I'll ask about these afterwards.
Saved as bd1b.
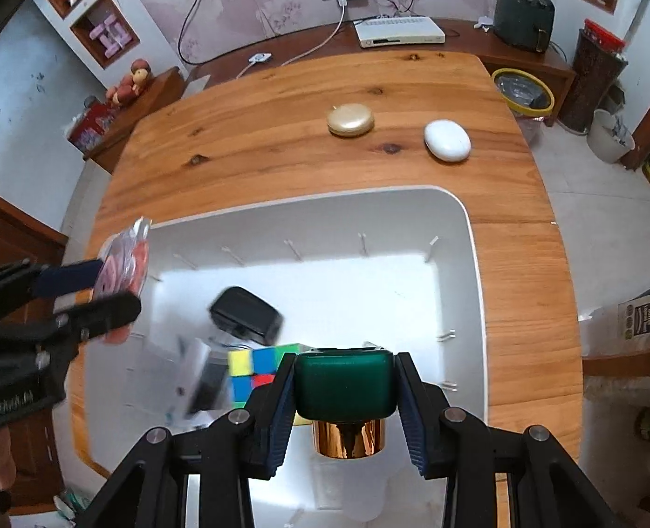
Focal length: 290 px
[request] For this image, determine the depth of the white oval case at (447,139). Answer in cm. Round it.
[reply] 25 cm
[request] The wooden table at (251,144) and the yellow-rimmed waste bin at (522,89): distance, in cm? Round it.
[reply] 105 cm
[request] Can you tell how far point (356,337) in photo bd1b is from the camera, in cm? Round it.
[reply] 22 cm
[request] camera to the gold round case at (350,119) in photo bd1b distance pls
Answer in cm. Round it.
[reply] 29 cm
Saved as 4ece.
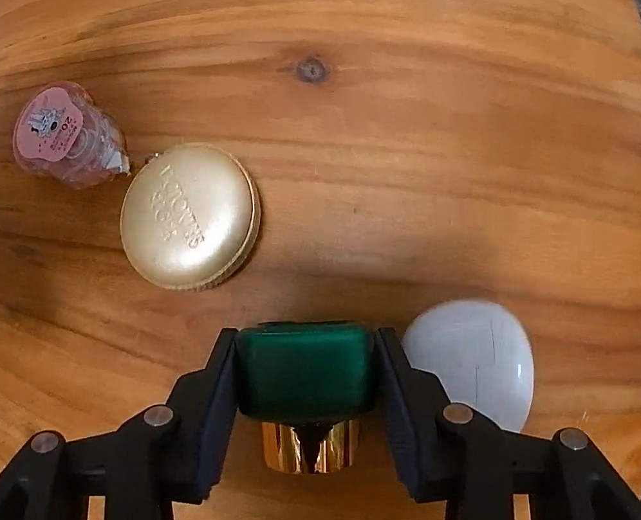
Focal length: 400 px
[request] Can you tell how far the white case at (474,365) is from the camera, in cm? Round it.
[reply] 11 cm
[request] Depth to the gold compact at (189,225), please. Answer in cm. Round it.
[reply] 13 cm
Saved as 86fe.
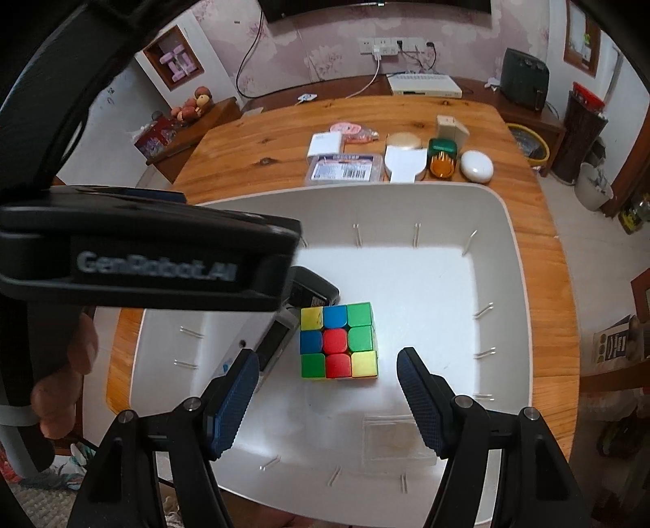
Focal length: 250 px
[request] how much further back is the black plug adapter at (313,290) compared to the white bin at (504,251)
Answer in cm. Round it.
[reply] 6 cm
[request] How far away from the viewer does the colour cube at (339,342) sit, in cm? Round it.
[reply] 17 cm
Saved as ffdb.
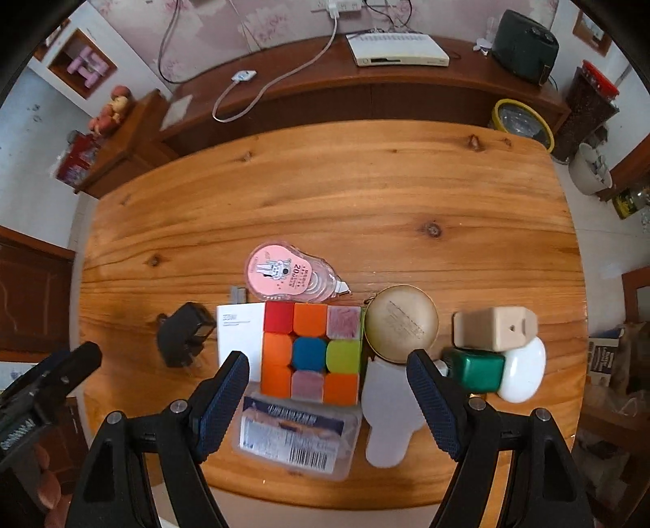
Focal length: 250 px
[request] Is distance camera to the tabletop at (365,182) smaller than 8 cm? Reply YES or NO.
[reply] NO
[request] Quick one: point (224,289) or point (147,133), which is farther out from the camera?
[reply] point (147,133)
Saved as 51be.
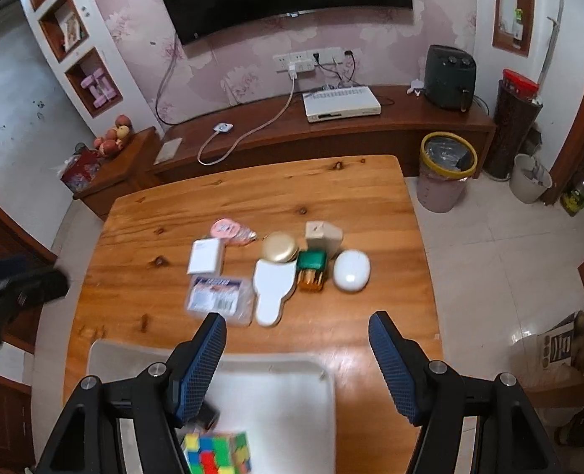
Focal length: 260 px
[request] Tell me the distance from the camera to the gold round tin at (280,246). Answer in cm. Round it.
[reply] 35 cm
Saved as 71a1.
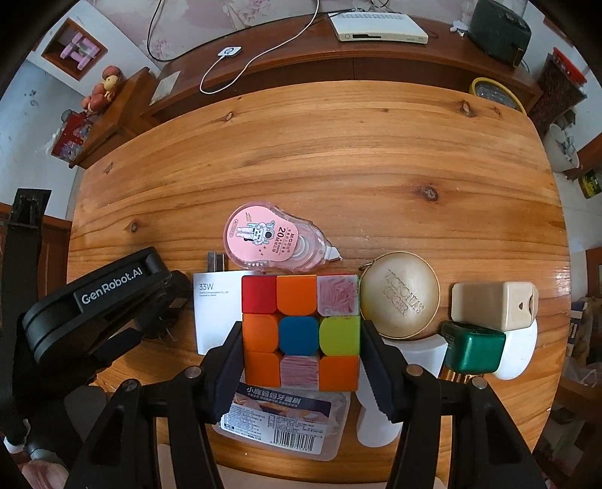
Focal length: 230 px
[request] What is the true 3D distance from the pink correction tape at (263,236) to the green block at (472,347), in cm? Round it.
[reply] 14 cm
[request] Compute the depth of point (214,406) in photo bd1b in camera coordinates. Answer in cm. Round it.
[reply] 21 cm
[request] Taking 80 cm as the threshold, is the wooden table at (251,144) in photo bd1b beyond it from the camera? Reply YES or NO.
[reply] NO
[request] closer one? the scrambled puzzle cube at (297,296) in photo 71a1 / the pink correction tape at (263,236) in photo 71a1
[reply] the scrambled puzzle cube
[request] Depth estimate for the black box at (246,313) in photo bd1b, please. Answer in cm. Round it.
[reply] 22 cm
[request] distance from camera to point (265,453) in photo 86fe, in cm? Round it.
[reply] 20 cm
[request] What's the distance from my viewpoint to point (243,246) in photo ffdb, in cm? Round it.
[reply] 20 cm
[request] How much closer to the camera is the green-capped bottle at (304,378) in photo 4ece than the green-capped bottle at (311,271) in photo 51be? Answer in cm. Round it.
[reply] 21 cm
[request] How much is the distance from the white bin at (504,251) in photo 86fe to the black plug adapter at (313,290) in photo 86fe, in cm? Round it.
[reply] 16 cm
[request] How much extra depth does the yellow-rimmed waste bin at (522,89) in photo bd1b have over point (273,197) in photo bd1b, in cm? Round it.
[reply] 45 cm
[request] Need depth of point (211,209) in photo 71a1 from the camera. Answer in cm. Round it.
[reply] 17 cm
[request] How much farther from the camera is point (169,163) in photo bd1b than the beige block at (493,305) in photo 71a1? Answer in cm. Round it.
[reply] 28 cm
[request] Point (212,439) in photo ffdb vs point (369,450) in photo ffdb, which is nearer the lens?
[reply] point (212,439) in photo ffdb
